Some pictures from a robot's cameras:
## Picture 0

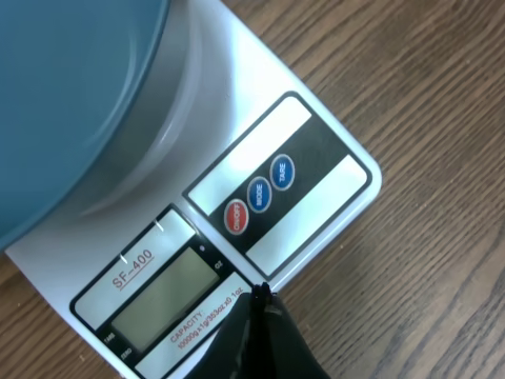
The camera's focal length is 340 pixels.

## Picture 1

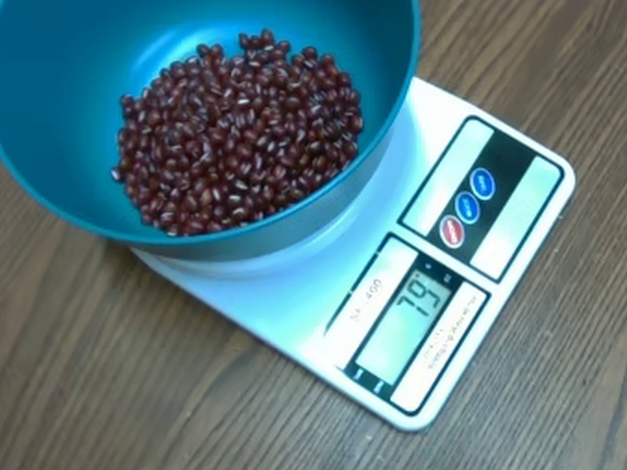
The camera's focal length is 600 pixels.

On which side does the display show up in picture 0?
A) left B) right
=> A)
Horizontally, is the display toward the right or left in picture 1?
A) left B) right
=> B)
